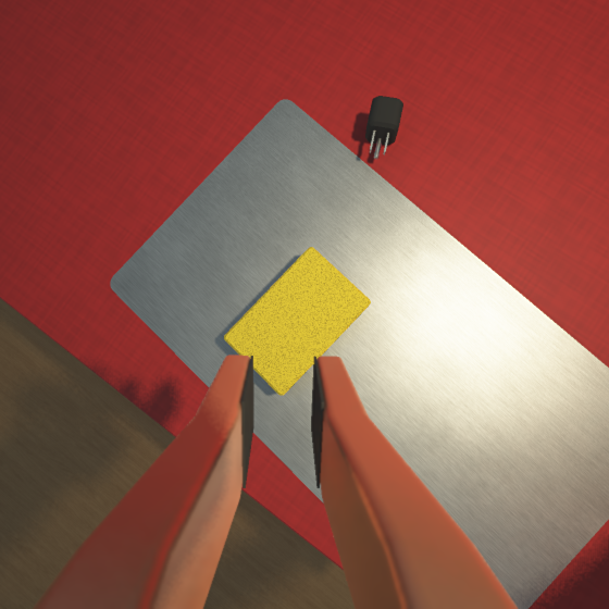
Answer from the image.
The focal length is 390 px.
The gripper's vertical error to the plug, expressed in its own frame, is 0.11 meters up.
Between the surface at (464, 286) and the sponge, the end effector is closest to the sponge.
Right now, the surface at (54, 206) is 0.39 meters from the gripper tips.
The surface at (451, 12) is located 0.44 meters from the end effector's fingertips.
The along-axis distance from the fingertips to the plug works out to 0.27 meters.
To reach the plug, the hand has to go right.
